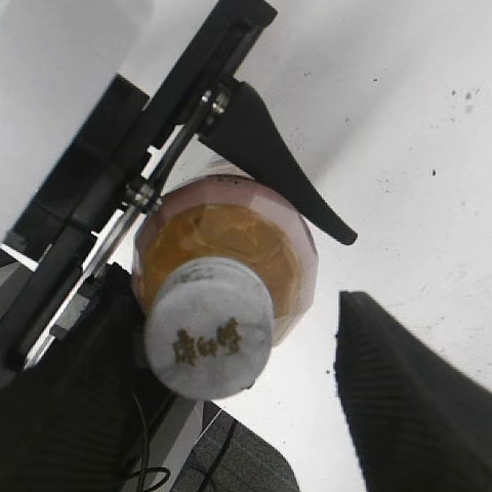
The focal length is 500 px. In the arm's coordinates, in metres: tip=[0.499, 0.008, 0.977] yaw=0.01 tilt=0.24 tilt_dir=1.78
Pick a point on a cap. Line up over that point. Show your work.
Cap: pixel (210, 323)
Spot straight below the gripper: (236, 332)
Gap right in the image ≈ -0.006 m
Gap up in the image ≈ 0.004 m
Image right, in the arm's axes = (cos(yaw), sin(yaw)) = (cos(0.01), sin(0.01)) = (1.000, 0.010)
Image up, in the arm's axes = (-sin(yaw), cos(yaw)) = (-0.010, 1.000)
Move = gap right × image right + gap up × image up = -0.006 × (1.000, 0.010) + 0.004 × (-0.010, 1.000) = (-0.006, 0.004) m
Goal = tip + move = (0.499, 0.008) + (-0.006, 0.004) = (0.493, 0.012) m
Length of the move = √((-0.006)² + 0.004²) = 0.007 m
Lined up to begin with (within 0.02 m)? 0.007 < 0.02, so yes
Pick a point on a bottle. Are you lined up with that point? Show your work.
Bottle: pixel (226, 260)
Spot straight below the gripper: (236, 332)
Gap right in the image ≈ -0.003 m
Gap up in the image ≈ 0.015 m
Image right, in the arm's axes = (cos(yaw), sin(yaw)) = (cos(0.01), sin(0.01)) = (1.000, 0.010)
Image up, in the arm's axes = (-sin(yaw), cos(yaw)) = (-0.010, 1.000)
Move = gap right × image right + gap up × image up = -0.003 × (1.000, 0.010) + 0.015 × (-0.010, 1.000) = (-0.003, 0.015) m
Goal = tip + move = (0.499, 0.008) + (-0.003, 0.015) = (0.496, 0.023) m
Length of the move = √((-0.003)² + 0.015²) = 0.015 m
Lined up (within 0.02 m)? 0.015 < 0.02, so yes
